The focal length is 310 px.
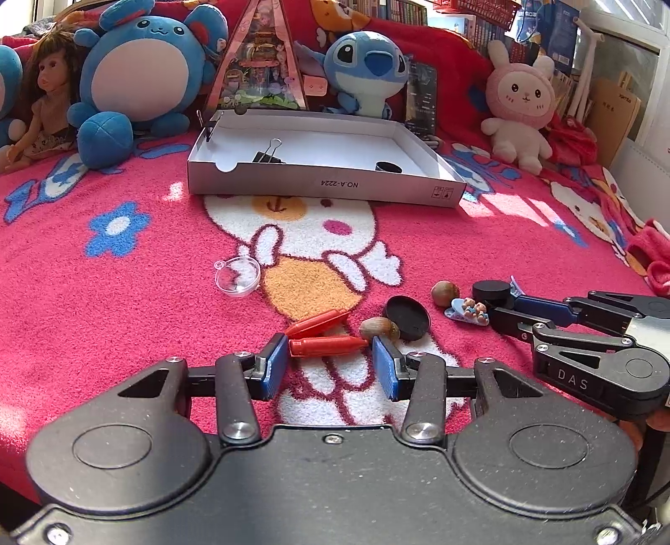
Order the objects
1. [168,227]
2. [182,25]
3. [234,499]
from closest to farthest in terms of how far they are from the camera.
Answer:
[234,499], [168,227], [182,25]

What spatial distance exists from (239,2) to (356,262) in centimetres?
50.7

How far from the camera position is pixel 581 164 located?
0.55 meters

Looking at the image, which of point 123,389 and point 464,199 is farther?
point 464,199

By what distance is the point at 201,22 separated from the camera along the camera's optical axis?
33.6 centimetres

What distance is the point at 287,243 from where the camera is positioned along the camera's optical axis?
0.24 meters

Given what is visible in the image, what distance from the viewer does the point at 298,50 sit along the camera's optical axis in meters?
0.45

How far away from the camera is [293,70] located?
402 millimetres

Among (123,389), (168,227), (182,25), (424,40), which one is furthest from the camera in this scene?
(424,40)

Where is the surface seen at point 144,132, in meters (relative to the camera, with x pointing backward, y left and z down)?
(-0.384, 0.287, -0.201)

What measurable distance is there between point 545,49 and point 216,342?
925 millimetres

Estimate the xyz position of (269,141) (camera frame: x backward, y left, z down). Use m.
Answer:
(-0.402, 0.088, -0.169)

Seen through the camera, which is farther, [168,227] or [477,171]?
[477,171]

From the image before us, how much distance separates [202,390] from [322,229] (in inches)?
7.40

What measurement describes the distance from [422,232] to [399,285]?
87mm

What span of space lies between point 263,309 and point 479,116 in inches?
25.88

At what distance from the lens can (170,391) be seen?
7.4 cm

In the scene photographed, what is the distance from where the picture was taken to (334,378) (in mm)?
162

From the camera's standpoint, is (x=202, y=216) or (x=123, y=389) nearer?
(x=123, y=389)

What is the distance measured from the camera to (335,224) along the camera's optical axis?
27.4cm

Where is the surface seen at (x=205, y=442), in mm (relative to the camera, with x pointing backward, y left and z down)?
(-53, 26, 37)

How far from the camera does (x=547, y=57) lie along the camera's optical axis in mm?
481

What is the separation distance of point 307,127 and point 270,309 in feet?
1.18
